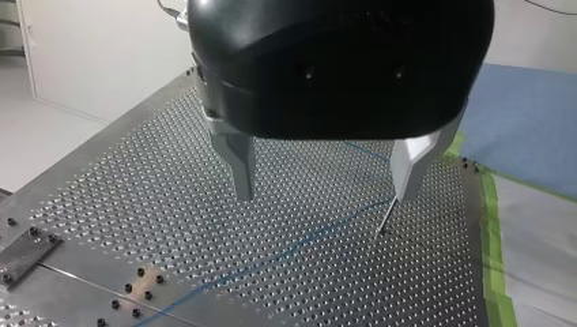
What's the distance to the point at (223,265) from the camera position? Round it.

Approx. 64 centimeters.

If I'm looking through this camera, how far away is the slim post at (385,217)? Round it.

Approx. 76 centimeters.

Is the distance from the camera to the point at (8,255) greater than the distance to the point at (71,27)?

No.

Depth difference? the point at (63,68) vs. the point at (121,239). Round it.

Approx. 127 centimeters.

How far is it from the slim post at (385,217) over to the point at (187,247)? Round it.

Approx. 36 centimeters.

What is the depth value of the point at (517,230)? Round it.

Approx. 90 centimeters.

